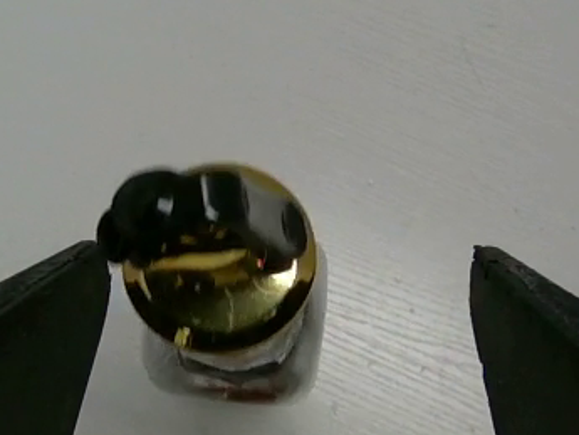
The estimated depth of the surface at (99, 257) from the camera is 0.146m.
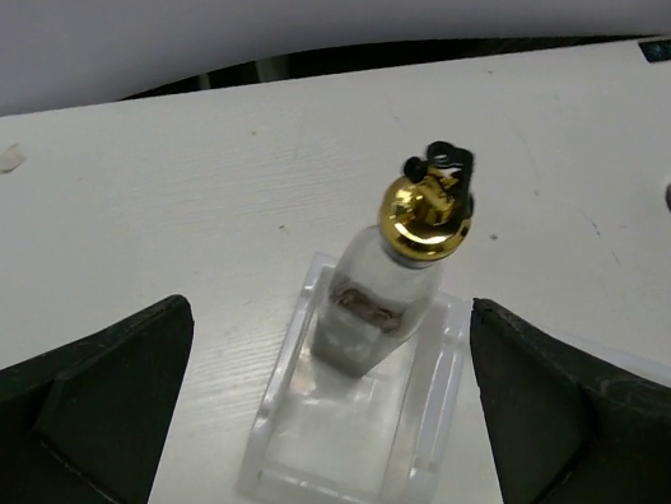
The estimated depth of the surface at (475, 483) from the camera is 0.404m.
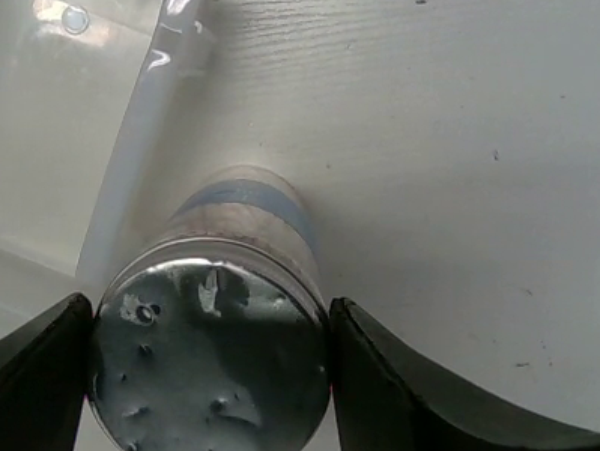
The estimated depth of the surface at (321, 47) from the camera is 0.259m.
